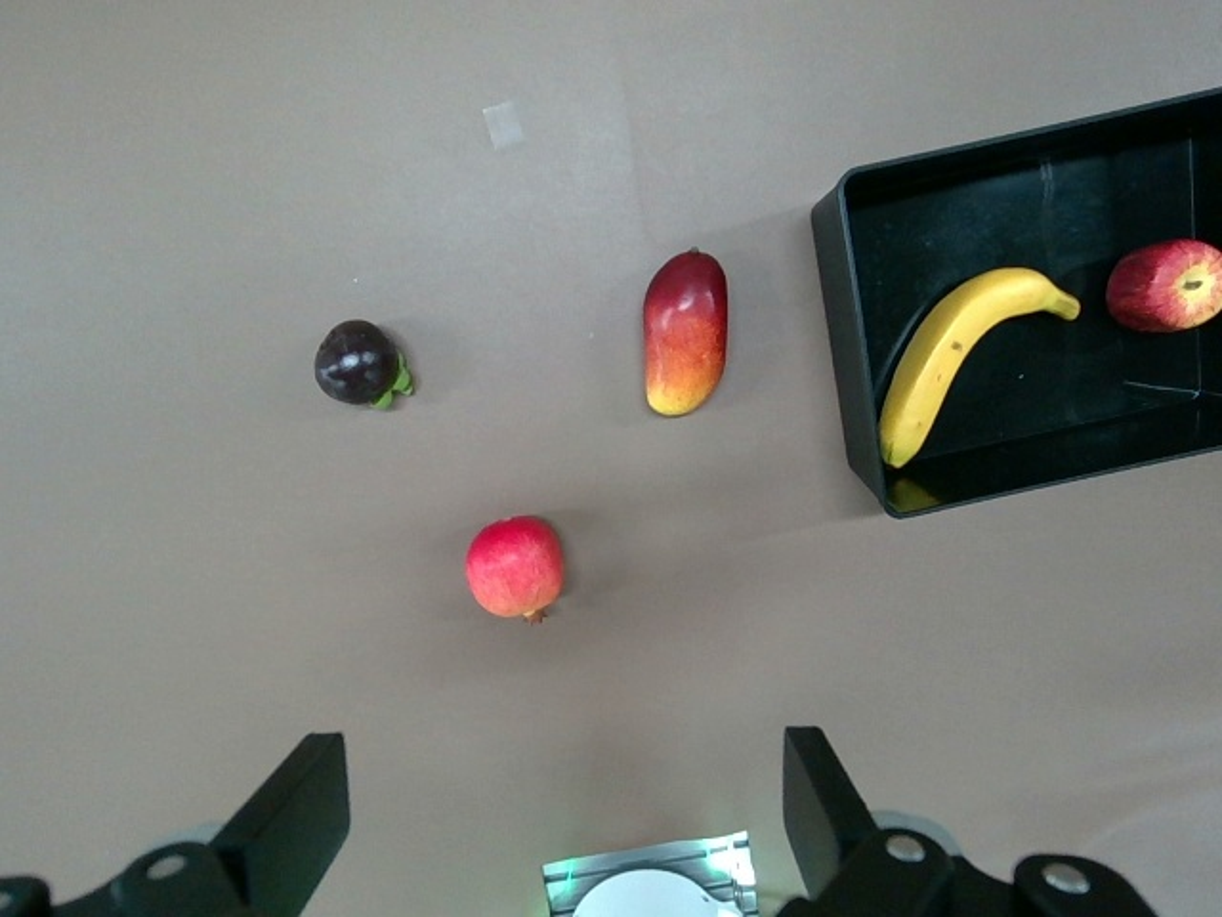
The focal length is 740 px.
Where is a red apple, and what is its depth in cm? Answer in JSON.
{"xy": [1165, 287], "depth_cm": 53.4}
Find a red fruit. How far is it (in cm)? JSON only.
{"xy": [516, 558], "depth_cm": 56.2}
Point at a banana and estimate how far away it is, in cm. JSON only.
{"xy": [999, 295], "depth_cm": 55.5}
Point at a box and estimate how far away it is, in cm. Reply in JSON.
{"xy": [1054, 402], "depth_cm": 61.1}
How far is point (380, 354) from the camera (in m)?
0.542
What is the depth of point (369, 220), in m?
0.564
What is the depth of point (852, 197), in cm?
56.7
